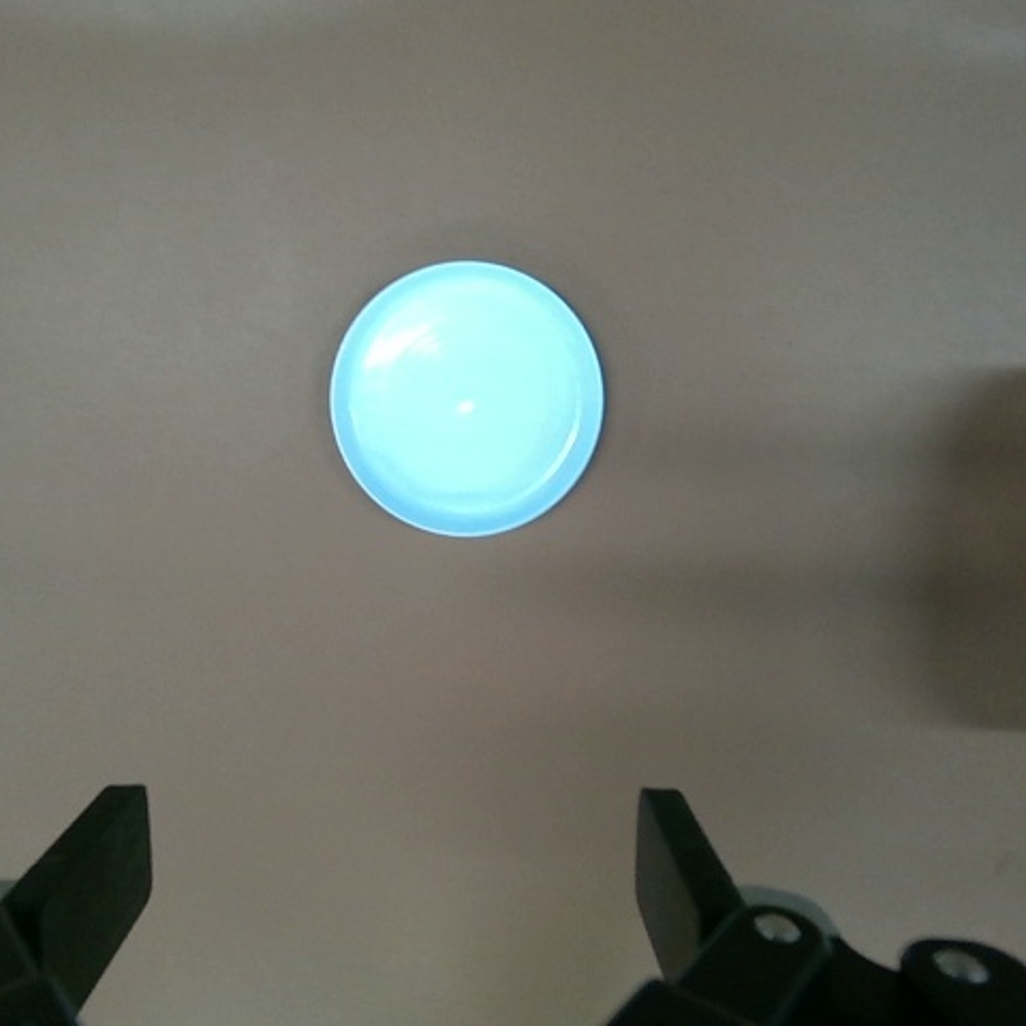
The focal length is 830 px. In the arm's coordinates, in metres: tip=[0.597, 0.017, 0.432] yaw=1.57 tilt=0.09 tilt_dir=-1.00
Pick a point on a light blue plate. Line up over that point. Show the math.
Light blue plate: pixel (469, 385)
Going straight down, the gripper lands at: (475, 528)
Error right in the image ≈ -0.003 m
Error up in the image ≈ 0.099 m
Image right, in the arm's axes = (cos(yaw), sin(yaw)) = (cos(1.57), sin(1.57)) = (0.001, 1.000)
Image up, in the arm's axes = (-sin(yaw), cos(yaw)) = (-1.000, 0.001)
Move = error right × image right + error up × image up = -0.003 × (0.001, 1.000) + 0.099 × (-1.000, 0.001) = (-0.099, -0.003) m
Target = tip + move = (0.597, 0.017) + (-0.099, -0.003) = (0.498, 0.014) m
Distance to move = √((-0.099)² + (-0.003)²) = 0.099 m
Already lined up (within 0.02 m)? 0.099 ≥ 0.02, so no
